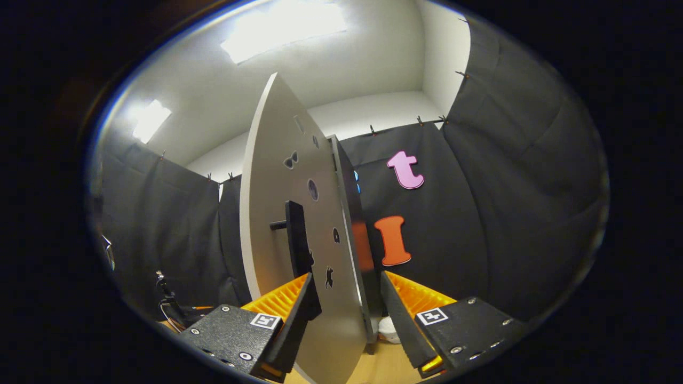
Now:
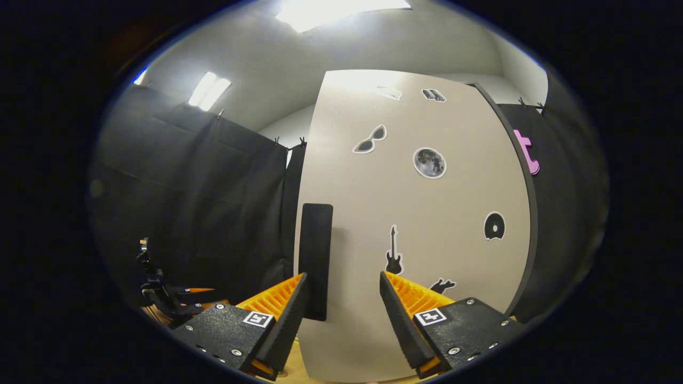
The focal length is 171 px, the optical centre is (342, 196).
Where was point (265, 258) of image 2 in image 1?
[218, 283]
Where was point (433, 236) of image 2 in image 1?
hidden
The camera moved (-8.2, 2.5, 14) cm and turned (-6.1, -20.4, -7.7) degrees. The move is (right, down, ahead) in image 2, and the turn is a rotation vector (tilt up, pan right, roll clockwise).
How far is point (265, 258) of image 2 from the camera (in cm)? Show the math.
In image 1: (218, 283)
Lens distortion: too large to triangulate
Depth ≈ 76.2 cm
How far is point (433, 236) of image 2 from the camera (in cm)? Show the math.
In image 1: hidden, so can't triangulate
Depth ≈ 17.0 cm
